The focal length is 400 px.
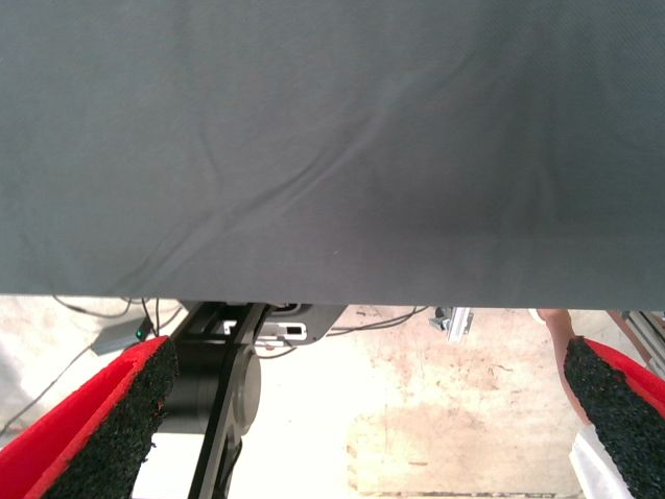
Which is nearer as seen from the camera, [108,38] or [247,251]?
[108,38]

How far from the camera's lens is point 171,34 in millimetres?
167

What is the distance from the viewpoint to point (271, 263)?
229 millimetres

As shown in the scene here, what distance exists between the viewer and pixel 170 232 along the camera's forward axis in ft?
0.720

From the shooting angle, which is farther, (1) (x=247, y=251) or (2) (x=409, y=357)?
(2) (x=409, y=357)

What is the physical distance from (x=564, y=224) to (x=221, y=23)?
0.189 metres

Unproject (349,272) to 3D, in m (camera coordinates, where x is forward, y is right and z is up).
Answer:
(0.230, 0.010, -0.013)

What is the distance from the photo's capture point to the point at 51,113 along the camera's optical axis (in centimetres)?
18.7

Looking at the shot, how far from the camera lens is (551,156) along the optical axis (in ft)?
0.620

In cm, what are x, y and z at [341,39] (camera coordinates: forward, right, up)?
(16.6, 0.4, 8.6)

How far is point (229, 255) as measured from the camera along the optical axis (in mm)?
226

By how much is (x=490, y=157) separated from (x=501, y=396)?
185.3cm

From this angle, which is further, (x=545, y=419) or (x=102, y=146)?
(x=545, y=419)

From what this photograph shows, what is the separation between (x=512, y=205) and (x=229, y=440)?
435 millimetres

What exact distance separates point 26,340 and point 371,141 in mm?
2025

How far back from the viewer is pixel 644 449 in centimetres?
7.1

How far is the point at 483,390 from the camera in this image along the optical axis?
69.01 inches

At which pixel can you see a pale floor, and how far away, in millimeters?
(437, 418), 1874 millimeters
